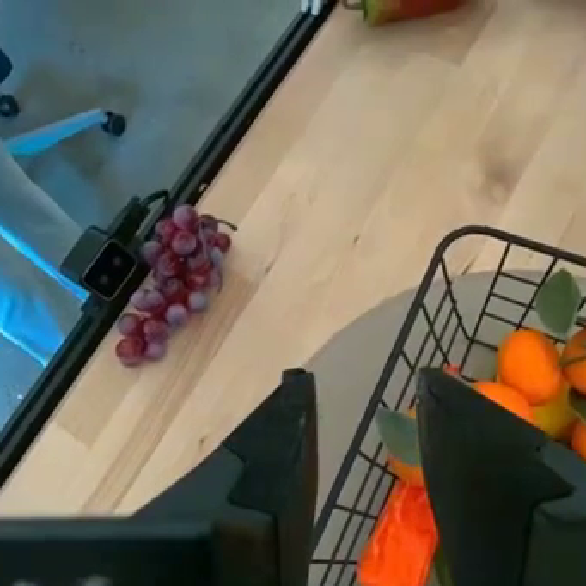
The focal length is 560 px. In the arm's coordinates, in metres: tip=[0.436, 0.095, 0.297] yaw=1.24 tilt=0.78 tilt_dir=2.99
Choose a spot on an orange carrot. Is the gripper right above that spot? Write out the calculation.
Orange carrot: pixel (401, 533)
Where the gripper would land: (392, 496)
Offset right in the picture: about 0.004 m
Offset up in the picture: about -0.021 m
Picture right, in the arm's axes = (cos(yaw), sin(yaw)) = (cos(1.24), sin(1.24)) = (0.325, 0.946)
Picture up, in the arm's axes = (-sin(yaw), cos(yaw)) = (-0.946, 0.325)
Move = offset right * picture right + offset up * picture up = 0.004 * (0.325, 0.946) + (-0.021) * (-0.946, 0.325) = (0.021, -0.003) m
Target = tip + move = (0.436, 0.095) + (0.021, -0.003) = (0.457, 0.092) m
Length of the move = sqrt(0.021^2 + (-0.003)^2) = 0.021 m
Lined up (within 0.02 m)? 0.021 >= 0.02, so no
